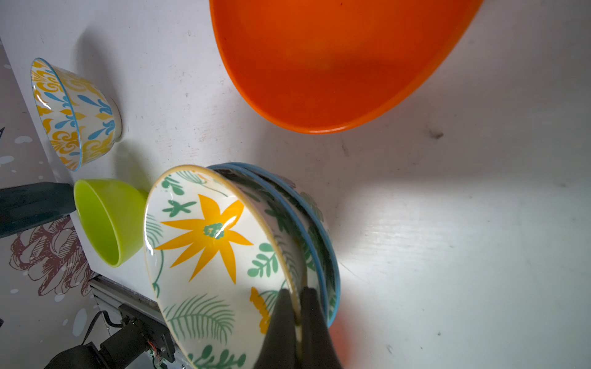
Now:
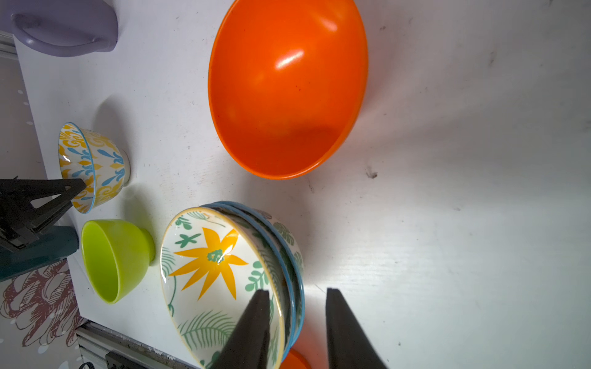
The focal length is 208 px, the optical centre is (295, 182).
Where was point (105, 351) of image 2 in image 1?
[118, 302]
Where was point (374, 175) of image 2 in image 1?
[439, 135]
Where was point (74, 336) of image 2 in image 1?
[88, 287]
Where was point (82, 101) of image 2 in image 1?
[57, 36]
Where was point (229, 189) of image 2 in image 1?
[238, 148]
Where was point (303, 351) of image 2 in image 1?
hidden
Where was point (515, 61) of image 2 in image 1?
out of view
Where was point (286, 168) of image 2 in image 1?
[326, 117]
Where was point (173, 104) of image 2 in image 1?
[164, 36]
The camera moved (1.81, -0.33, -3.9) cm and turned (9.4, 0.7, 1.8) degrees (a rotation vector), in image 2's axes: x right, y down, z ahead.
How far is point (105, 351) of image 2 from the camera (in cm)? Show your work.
In image 1: (118, 302)
Lens distortion: small, but non-square pixels can throw off triangulation
Depth by eye ≈ 47.8 cm
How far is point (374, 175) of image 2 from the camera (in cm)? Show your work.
In image 1: (439, 135)
Lens distortion: small
Corrected for the turn = (439, 135) rotated by (-9.4, -0.7, -1.8) degrees = (431, 166)
Disparity in x = 431 − 374 = 57 px
Pixels from centre = 431 − 295 = 136 px
Depth = (focal length × move right − pixels from centre × move ahead) ÷ disparity = (208 × 1.81 − 136 × (-3.9)) ÷ 57 = (376.48 − (-530.4)) ÷ 57 = 906.88 ÷ 57 = 15.9 cm
